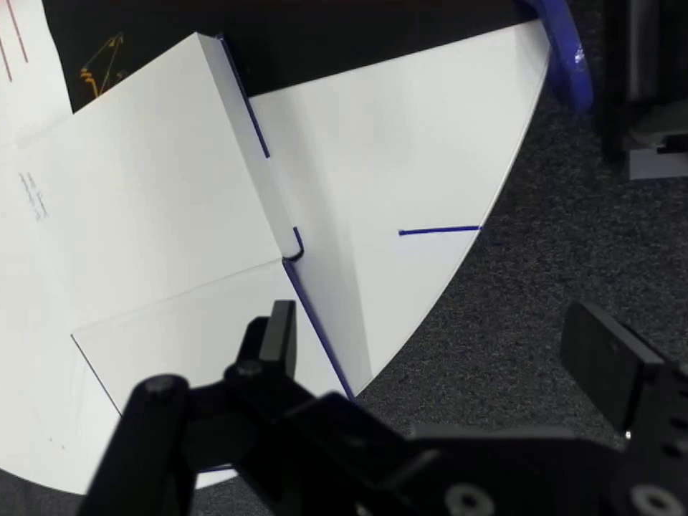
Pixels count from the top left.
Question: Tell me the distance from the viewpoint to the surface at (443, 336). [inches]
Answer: Looks like 45.7in.

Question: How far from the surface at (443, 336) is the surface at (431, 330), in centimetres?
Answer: Best guess: 3.2cm.

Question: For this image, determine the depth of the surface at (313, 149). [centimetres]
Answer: Approximately 37.9cm.

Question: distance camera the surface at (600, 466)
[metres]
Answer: I'd estimate 0.082m.

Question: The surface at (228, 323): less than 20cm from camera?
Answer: no

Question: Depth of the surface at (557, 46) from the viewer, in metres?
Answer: Looks like 0.291m.

